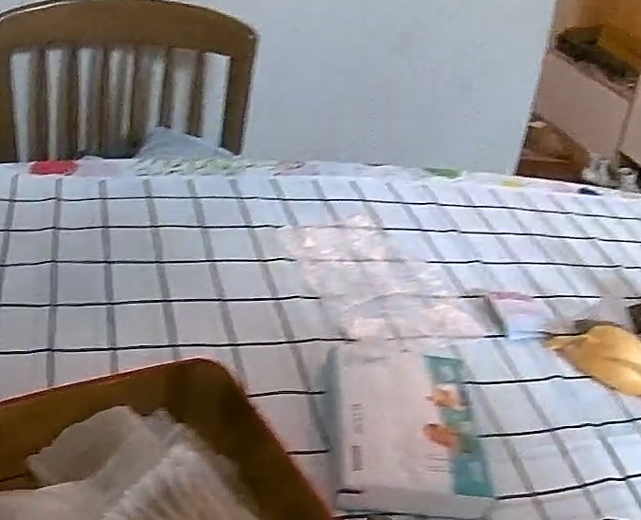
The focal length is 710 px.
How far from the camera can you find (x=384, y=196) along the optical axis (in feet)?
2.178

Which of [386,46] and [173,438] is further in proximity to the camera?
[386,46]

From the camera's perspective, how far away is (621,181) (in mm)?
2776

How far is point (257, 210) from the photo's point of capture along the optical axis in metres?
0.600

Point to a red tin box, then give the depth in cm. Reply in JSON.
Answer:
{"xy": [91, 396], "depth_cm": 31.6}

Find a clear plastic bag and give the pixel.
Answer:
(367,287)

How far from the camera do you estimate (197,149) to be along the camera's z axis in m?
1.155

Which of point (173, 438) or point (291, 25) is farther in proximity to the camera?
point (291, 25)

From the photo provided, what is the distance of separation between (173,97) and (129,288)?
78.8 centimetres

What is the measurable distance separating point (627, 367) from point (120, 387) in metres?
0.350

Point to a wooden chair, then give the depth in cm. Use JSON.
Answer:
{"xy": [120, 73], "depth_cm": 118.2}

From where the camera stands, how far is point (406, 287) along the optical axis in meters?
0.544

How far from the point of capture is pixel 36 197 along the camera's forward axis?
55.8cm

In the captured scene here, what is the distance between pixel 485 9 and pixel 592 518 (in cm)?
125.6

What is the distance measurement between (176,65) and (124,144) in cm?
16.8

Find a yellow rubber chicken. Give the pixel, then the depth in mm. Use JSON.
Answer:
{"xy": [628, 362], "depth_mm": 470}

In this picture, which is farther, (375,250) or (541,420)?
(375,250)

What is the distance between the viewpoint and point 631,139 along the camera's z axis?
2.772 metres

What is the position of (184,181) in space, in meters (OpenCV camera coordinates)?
(-0.119, -0.071, 0.623)

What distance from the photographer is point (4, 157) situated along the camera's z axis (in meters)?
1.172

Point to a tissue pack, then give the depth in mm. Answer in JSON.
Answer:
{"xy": [409, 434], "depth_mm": 378}

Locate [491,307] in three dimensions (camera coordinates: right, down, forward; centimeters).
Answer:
(13.4, 3.4, 54.3)
